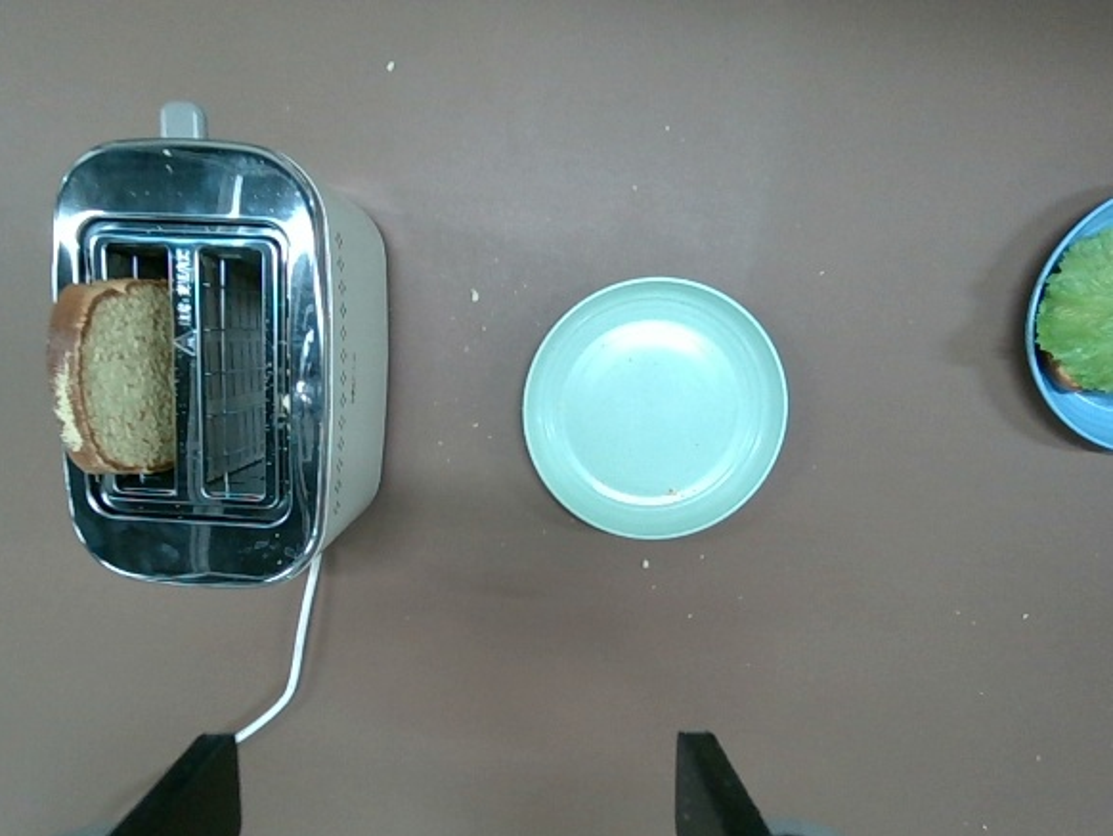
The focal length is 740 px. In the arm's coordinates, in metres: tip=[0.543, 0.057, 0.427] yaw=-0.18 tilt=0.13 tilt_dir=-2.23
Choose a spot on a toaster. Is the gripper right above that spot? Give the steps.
Toaster: pixel (268, 259)
Spot straight below the gripper: (524, 441)
Error right in the picture ≈ -0.130 m
Error up in the picture ≈ 0.126 m
Picture right, in the arm's axes = (cos(yaw), sin(yaw)) = (cos(-0.18), sin(-0.18)) = (0.984, -0.179)
Picture up, in the arm's axes = (-sin(yaw), cos(yaw)) = (0.179, 0.984)
Move = error right × picture right + error up × picture up = -0.130 × (0.984, -0.179) + 0.126 × (0.179, 0.984) = (-0.105, 0.147) m
Target = tip + move = (0.543, 0.057) + (-0.105, 0.147) = (0.438, 0.204) m
Length of the move = √((-0.105)² + 0.147²) = 0.181 m
Lined up (within 0.02 m)? 0.181 ≥ 0.02, so no
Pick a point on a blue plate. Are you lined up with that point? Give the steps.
Blue plate: pixel (656, 402)
Spot straight below the gripper: (524, 441)
Error right in the picture ≈ 0.102 m
Error up in the picture ≈ 0.027 m
Picture right, in the arm's axes = (cos(yaw), sin(yaw)) = (cos(-0.18), sin(-0.18)) = (0.984, -0.179)
Picture up, in the arm's axes = (-sin(yaw), cos(yaw)) = (0.179, 0.984)
Move = error right × picture right + error up × picture up = 0.102 × (0.984, -0.179) + 0.027 × (0.179, 0.984) = (0.105, 0.008) m
Target = tip + move = (0.543, 0.057) + (0.105, 0.008) = (0.648, 0.065) m
Length of the move = √(0.105² + 0.008²) = 0.105 m
Lined up (within 0.02 m)? 0.105 ≥ 0.02, so no
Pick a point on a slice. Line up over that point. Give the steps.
Slice: pixel (111, 326)
Spot straight below the gripper: (524, 441)
Error right in the picture ≈ -0.206 m
Error up in the picture ≈ 0.093 m
Picture right, in the arm's axes = (cos(yaw), sin(yaw)) = (cos(-0.18), sin(-0.18)) = (0.984, -0.179)
Picture up, in the arm's axes = (-sin(yaw), cos(yaw)) = (0.179, 0.984)
Move = error right × picture right + error up × picture up = -0.206 × (0.984, -0.179) + 0.093 × (0.179, 0.984) = (-0.186, 0.128) m
Target = tip + move = (0.543, 0.057) + (-0.186, 0.128) = (0.357, 0.185) m
Length of the move = √((-0.186)² + 0.128²) = 0.226 m
Lined up to begin with (within 0.02 m)? 0.226 ≥ 0.02, so no
